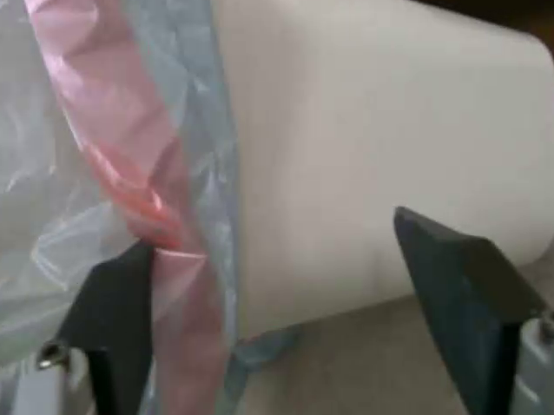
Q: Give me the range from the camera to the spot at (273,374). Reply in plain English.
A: It's about 0.607 m away.
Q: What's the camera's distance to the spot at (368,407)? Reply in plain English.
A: Looks like 0.485 m.
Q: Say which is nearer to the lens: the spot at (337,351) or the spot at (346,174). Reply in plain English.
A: The spot at (346,174) is in front.
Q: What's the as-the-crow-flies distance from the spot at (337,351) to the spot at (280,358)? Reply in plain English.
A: Somewhere around 0.103 m.
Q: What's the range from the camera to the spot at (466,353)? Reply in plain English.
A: Its depth is about 0.100 m.
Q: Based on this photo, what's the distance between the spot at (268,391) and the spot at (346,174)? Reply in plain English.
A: roughly 0.455 m
